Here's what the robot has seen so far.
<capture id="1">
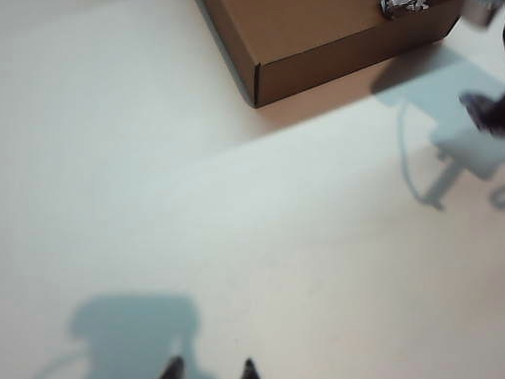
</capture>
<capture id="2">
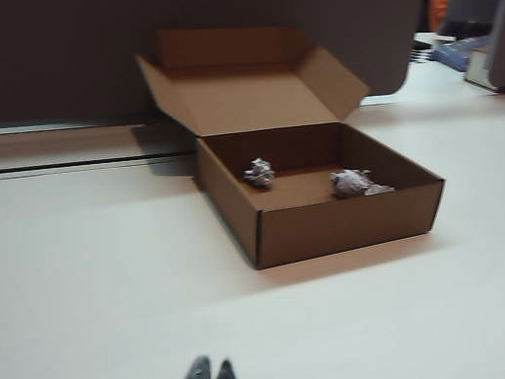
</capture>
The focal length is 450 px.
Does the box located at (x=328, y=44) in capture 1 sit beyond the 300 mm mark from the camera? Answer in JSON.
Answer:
{"result": true}
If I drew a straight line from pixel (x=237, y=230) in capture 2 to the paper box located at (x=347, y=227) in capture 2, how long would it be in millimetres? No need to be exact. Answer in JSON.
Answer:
{"result_mm": 109}
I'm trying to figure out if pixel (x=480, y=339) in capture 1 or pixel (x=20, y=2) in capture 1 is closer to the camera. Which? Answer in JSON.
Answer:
{"result": "pixel (x=480, y=339) in capture 1"}
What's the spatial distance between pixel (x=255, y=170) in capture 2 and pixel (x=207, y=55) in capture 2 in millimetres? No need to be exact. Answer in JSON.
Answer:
{"result_mm": 242}
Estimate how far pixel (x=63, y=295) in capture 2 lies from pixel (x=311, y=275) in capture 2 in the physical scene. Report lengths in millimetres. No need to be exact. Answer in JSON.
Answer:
{"result_mm": 213}
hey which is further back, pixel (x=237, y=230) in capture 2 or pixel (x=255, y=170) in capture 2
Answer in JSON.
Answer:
{"result": "pixel (x=255, y=170) in capture 2"}
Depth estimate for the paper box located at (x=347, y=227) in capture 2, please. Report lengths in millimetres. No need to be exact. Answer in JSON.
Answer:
{"result_mm": 427}
